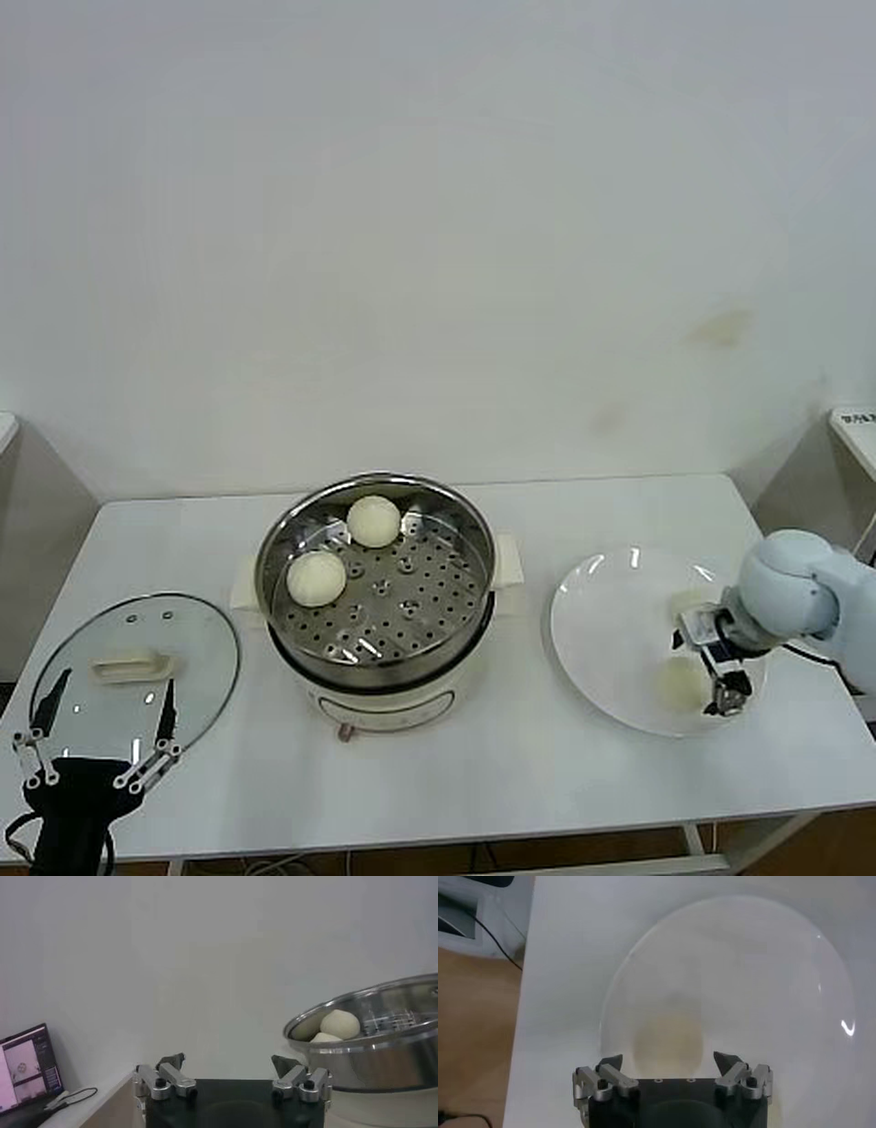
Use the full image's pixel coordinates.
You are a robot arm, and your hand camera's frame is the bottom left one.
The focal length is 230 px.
1. Depth of the baozi at 340,1023 from the viewer, in centimetres? Round it. Answer in a sentence.
It's roughly 48 cm from the lens.
2. Depth of the spot at pixel 211,1044 from the viewer, in centimetres? Round it. Answer in a sentence.
It's roughly 75 cm from the lens.
3. Depth of the spot at pixel 416,939 from the viewer, in centimetres? Round it. Answer in a sentence.
It's roughly 68 cm from the lens.
4. Depth of the spot at pixel 207,1049 from the viewer, in centimetres? Round it. Answer in a sentence.
It's roughly 76 cm from the lens.
5. Depth of the spot at pixel 72,906 from the viewer, in centimetres? Round it. Answer in a sentence.
It's roughly 76 cm from the lens.
